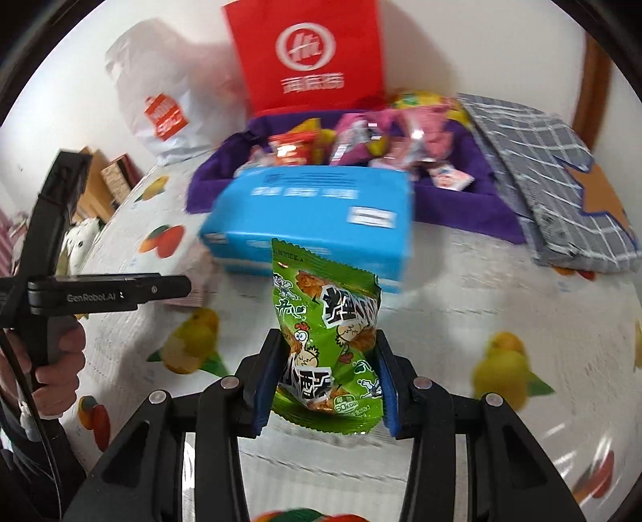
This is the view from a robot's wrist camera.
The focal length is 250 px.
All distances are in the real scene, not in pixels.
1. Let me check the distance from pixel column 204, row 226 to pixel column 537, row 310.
28.2 cm
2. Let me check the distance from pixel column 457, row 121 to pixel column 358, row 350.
36.9 cm
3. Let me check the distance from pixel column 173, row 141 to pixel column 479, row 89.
60.2 cm
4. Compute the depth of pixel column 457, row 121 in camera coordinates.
28.0 cm
